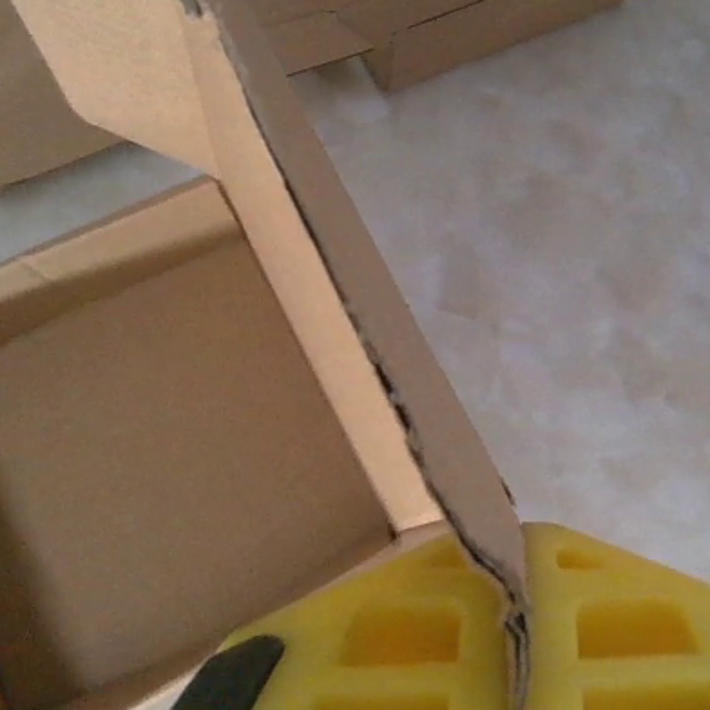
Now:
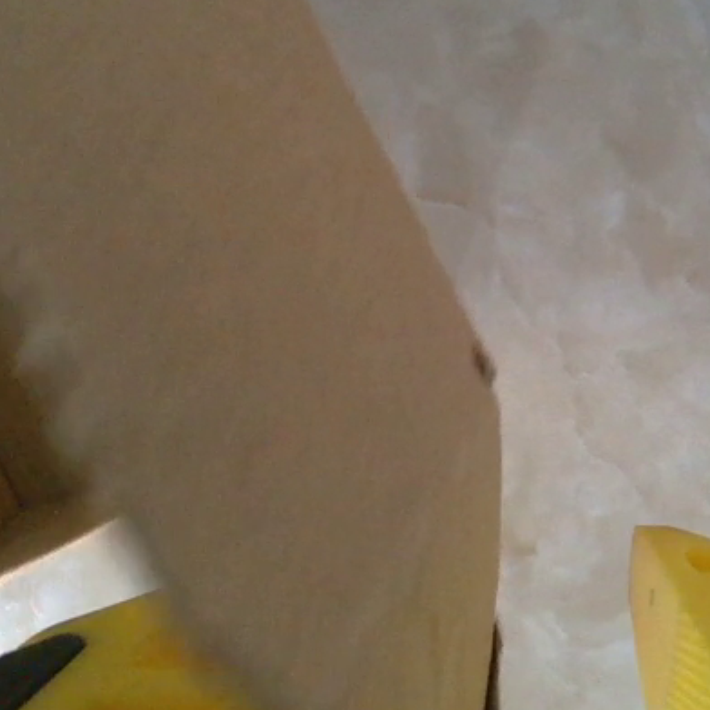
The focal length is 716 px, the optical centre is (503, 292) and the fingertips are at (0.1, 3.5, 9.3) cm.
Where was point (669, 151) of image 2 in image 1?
[654, 288]
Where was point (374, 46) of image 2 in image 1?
[412, 183]
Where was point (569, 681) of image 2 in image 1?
out of view
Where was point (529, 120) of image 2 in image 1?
[535, 253]
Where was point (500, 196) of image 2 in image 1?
[506, 314]
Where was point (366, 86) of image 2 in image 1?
[403, 215]
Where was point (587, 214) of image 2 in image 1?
[580, 335]
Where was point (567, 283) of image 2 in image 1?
[559, 393]
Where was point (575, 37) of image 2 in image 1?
[578, 189]
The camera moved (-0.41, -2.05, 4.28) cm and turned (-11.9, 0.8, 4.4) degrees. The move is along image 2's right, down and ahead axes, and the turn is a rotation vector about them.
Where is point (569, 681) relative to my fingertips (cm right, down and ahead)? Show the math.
Same point in image 1: out of view, so can't triangulate
Depth by eye: about 27.4 cm
Right of the camera: about 2.5 cm
Down from the camera: about 15.1 cm
From the fingertips = (right, down, depth) - fingertips = (2.5, 15.1, 27.4) - (0.1, 3.5, 9.3) = (2.4, 11.6, 18.1) cm
Would closing now pinch that exact spot? no
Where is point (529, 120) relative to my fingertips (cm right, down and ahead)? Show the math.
Same point in image 1: (535, 253)
Lens distortion: small
With the camera's turn undone = (535, 253) rotated by (11.9, -0.8, -4.4) degrees = (517, 98)
Disparity in y = 98 - 120 = -22 px
Pixels from centre = 98 - 292 = -194 px
Depth = (focal length * move down - pixels from centre * move ahead) / disparity = (716 * (-2.05) - (-194) * 4.28) / (-22) = (-1467.8 - (-830.32)) / (-22) = -637.48 / (-22) = 29.0 cm
Right of the camera = (x - centre x) * depth / focal length = (529 - 503) * 29.0 / 716 = 1.1 cm
Down from the camera = (y - centre y) * depth / focal length = (120 - 292) * 29.0 / 716 = -7.0 cm
From the fingertips = (right, down, depth) - fingertips = (1.1, -7.0, 29.0) - (0.1, 3.5, 9.3) = (1.0, -10.5, 19.7) cm
Would closing now pinch that exact spot? no
